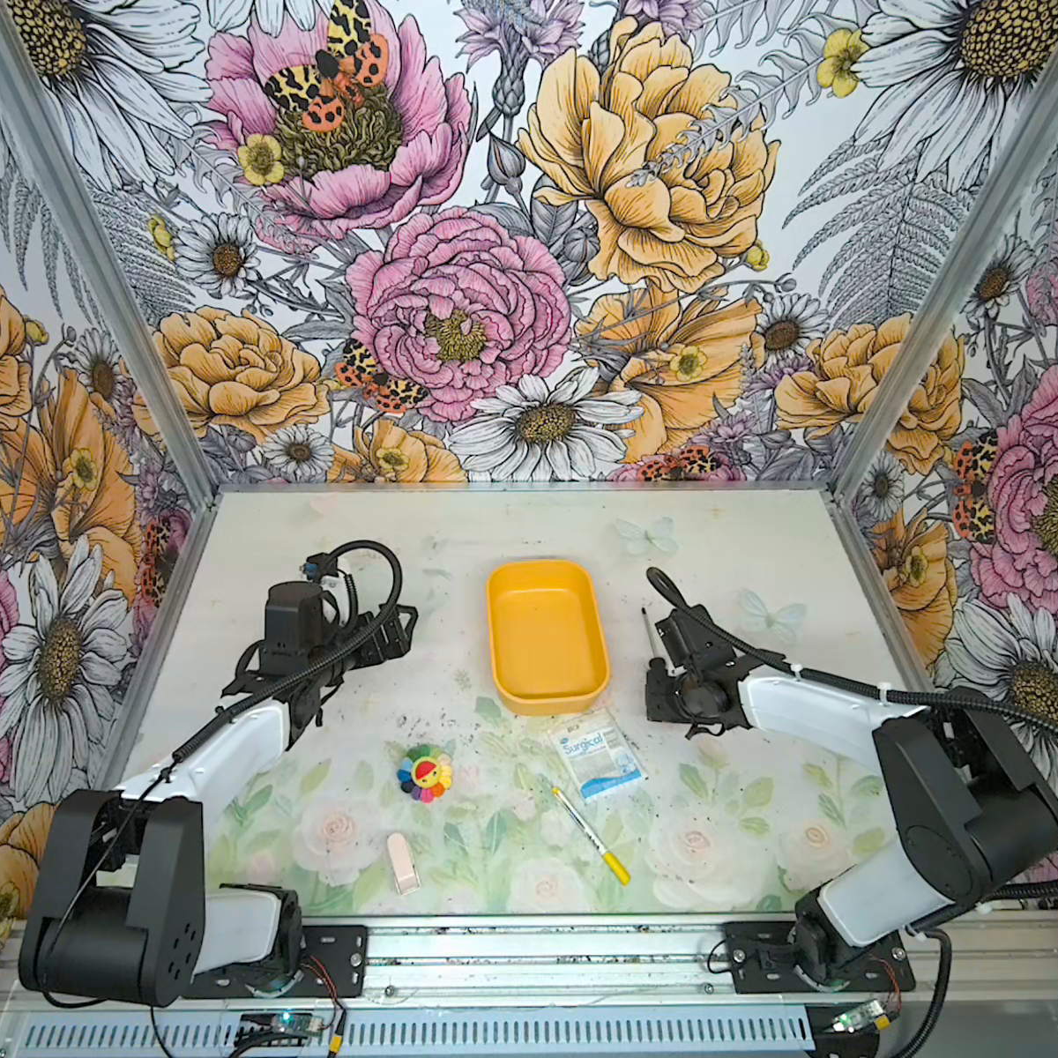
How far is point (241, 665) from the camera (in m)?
0.697
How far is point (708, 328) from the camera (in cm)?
103.3
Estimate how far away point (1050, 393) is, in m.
0.816
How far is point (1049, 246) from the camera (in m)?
0.817
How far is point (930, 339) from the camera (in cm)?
101.5
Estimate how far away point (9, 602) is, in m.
0.778
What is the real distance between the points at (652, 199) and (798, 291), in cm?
27.2
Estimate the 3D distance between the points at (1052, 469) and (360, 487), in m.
1.042
